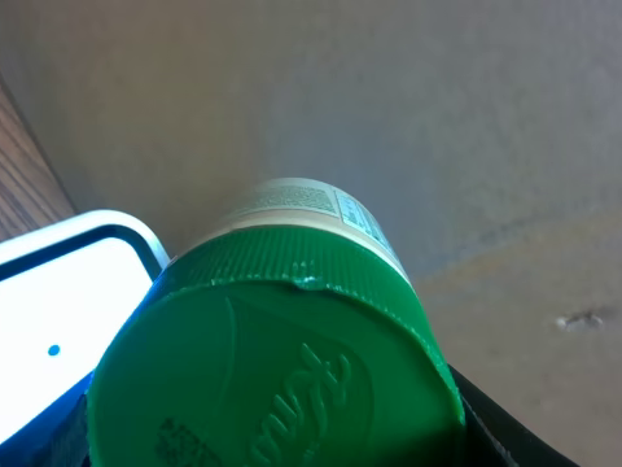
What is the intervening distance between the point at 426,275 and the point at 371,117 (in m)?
0.075

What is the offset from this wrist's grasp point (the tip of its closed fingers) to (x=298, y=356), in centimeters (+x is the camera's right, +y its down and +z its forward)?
(0.4, -1.6, -3.1)

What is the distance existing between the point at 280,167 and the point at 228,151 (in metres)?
0.031

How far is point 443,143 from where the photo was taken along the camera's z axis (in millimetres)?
176

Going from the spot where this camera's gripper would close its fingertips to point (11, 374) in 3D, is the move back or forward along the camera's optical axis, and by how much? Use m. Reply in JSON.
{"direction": "forward", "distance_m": 0.039}

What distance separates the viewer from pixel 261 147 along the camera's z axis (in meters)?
0.209

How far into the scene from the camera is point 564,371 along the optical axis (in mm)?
182

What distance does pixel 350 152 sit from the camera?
19.2cm

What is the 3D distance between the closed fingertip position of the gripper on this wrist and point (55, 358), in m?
0.098

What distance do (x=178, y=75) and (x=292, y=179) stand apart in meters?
0.084

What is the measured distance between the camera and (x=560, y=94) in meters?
0.155

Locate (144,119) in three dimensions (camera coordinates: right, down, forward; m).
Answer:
(-0.094, -0.064, 0.233)

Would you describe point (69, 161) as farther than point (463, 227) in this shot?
Yes

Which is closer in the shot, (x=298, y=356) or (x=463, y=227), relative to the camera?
(x=298, y=356)

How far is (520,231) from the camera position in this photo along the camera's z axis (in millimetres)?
173

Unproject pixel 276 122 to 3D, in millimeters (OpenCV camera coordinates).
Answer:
(-17, -53, 202)

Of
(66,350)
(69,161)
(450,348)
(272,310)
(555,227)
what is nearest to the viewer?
(272,310)

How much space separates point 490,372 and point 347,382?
15.5cm

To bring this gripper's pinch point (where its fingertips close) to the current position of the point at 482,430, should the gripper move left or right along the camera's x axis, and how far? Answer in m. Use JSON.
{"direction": "right", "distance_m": 0.038}

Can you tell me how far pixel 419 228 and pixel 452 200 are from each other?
0.062 ft

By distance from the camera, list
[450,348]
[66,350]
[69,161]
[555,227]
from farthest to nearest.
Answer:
1. [69,161]
2. [450,348]
3. [555,227]
4. [66,350]

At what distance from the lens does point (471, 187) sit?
0.176m

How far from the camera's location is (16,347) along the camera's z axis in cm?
13.6

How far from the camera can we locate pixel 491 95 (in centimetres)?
16.4

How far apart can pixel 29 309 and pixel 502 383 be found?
0.196 m

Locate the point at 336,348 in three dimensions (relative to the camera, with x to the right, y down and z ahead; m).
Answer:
(0.004, 0.018, 0.065)

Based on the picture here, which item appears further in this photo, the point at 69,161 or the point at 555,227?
the point at 69,161
